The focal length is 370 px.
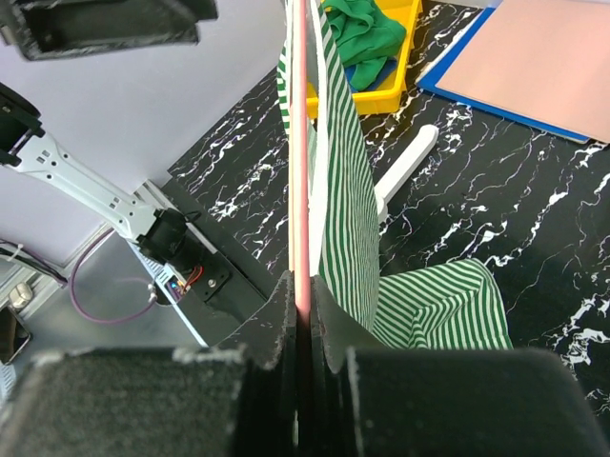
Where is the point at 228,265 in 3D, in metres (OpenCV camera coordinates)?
(-0.147, 0.060, 0.683)

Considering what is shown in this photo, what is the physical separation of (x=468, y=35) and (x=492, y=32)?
0.057 metres

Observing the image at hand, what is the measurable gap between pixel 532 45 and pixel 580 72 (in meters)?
0.104

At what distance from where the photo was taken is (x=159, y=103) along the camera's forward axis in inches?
32.78

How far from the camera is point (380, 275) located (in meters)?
0.571

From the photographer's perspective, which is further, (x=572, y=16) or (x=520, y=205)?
(x=572, y=16)

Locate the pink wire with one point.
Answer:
(300, 143)

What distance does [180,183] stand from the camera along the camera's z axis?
2.835 feet

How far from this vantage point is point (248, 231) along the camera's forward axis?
71.4 centimetres

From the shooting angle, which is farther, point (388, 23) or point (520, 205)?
point (388, 23)

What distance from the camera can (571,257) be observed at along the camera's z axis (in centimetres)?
48.6

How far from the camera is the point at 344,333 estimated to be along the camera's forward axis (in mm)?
87

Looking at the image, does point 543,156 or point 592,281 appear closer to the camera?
point 592,281

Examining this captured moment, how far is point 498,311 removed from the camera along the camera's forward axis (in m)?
0.473

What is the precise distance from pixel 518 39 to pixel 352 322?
773mm

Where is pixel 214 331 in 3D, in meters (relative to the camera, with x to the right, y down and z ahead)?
(-0.158, 0.167, 0.628)

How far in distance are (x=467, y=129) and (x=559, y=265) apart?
0.906 feet

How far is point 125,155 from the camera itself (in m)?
0.845
